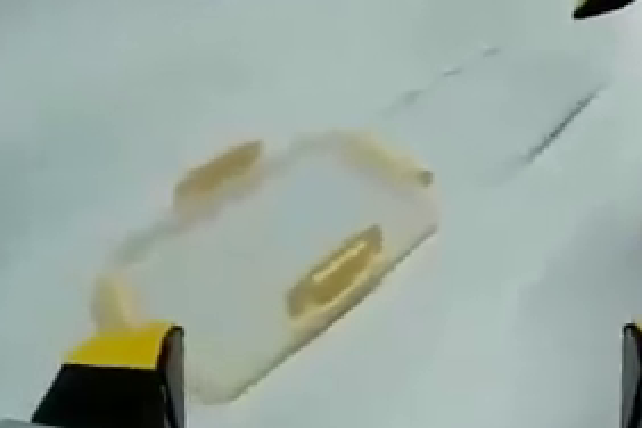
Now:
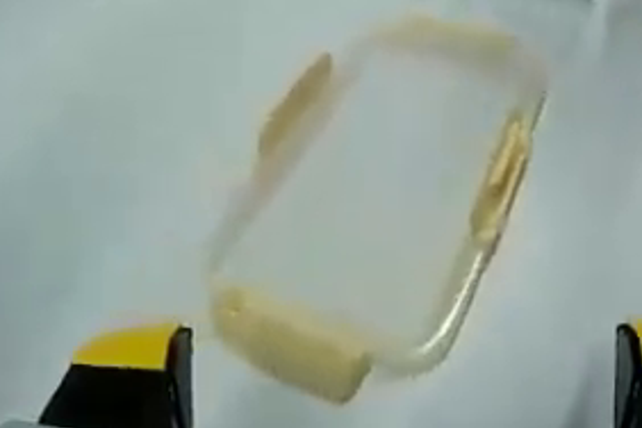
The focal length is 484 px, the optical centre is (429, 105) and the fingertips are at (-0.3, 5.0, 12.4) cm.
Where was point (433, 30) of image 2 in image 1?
[360, 148]
